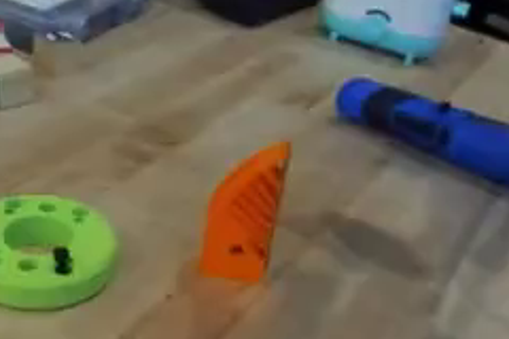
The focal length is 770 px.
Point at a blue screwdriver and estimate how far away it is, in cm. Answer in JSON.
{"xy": [505, 153], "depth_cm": 59.2}
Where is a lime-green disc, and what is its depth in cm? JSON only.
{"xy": [15, 270], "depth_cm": 40.9}
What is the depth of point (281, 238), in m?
0.508
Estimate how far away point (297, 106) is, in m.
0.677
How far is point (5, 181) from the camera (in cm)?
50.9
